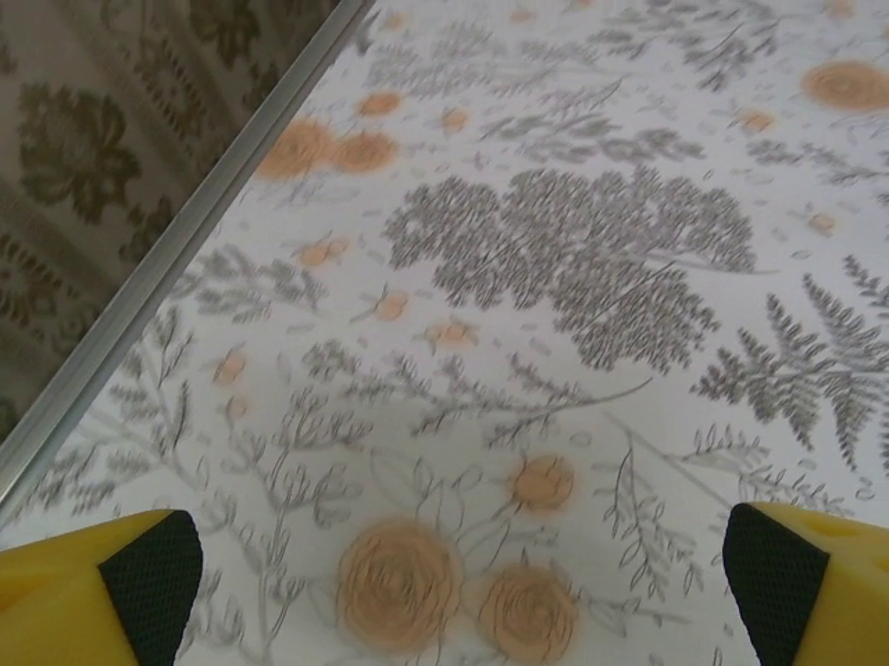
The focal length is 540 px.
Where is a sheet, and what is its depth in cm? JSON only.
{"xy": [538, 304], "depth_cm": 21.8}
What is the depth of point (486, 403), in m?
0.198
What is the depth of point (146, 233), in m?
0.318
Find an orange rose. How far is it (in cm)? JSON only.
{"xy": [399, 569], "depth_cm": 17.1}
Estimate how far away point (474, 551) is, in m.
0.172
